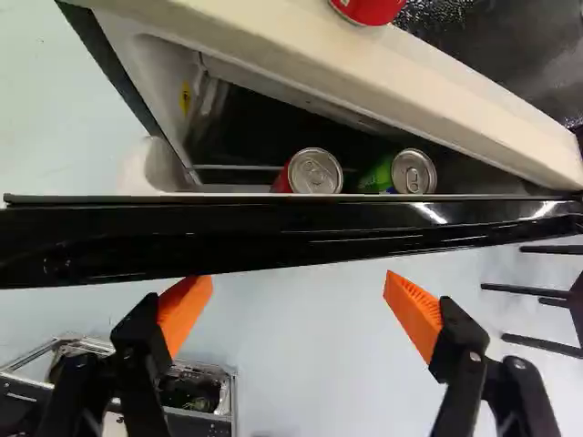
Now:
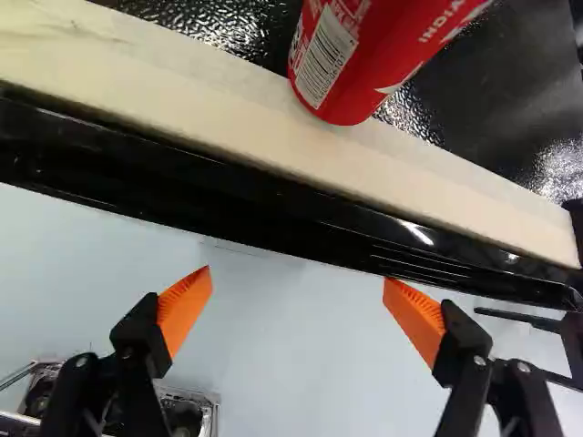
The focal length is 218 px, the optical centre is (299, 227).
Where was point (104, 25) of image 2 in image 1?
out of view
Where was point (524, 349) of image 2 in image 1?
[531, 324]
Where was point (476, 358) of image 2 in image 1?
on the gripper
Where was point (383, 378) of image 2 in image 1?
[392, 352]
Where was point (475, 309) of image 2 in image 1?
[481, 285]
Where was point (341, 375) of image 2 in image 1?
[351, 349]
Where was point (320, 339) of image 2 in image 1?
[330, 315]
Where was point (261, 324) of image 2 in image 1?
[273, 301]
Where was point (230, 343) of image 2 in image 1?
[244, 319]
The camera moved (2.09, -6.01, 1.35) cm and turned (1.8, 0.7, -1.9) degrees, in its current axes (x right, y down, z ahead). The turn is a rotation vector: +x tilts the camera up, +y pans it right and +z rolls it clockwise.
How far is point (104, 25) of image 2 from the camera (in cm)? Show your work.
In image 1: out of view, so can't triangulate
Depth by eye ≈ 10.3 cm
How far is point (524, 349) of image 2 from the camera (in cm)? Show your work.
In image 1: (531, 324)
Lens distortion: too large to triangulate
Depth by eye ≈ 131.3 cm
